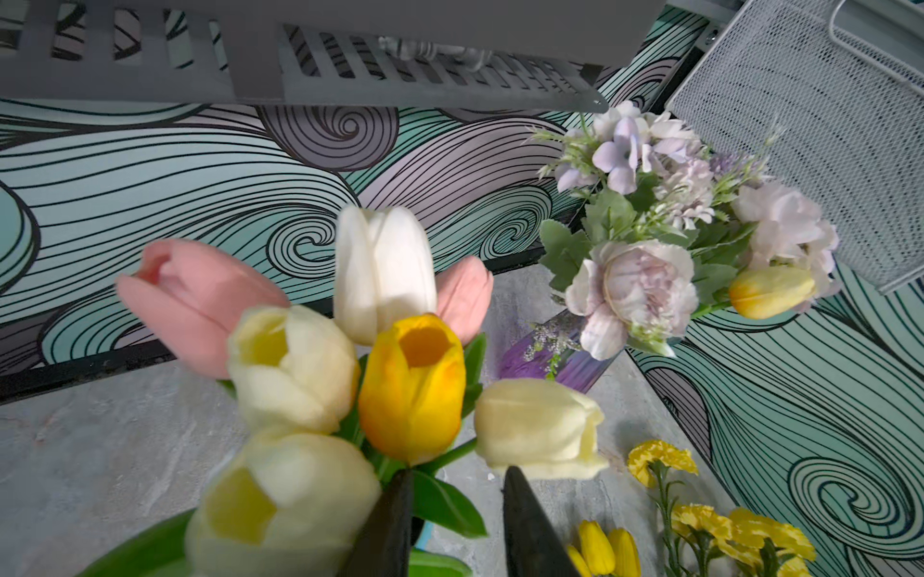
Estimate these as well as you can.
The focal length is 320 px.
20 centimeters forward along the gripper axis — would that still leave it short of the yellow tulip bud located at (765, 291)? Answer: no
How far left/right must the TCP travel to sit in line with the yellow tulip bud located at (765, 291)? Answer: right 21.5 centimeters
